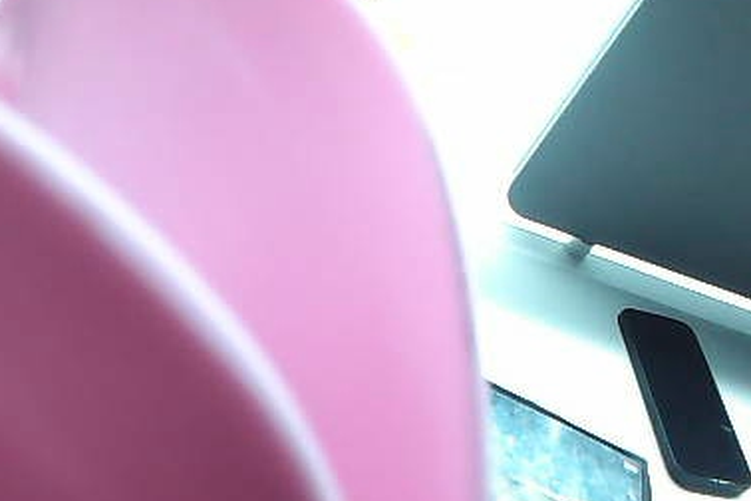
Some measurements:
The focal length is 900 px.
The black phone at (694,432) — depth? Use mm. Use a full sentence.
The range from the camera to the black phone at (694,432) is 733 mm.

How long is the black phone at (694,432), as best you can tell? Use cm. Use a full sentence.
At full length, the black phone at (694,432) measures close to 16.4 cm.

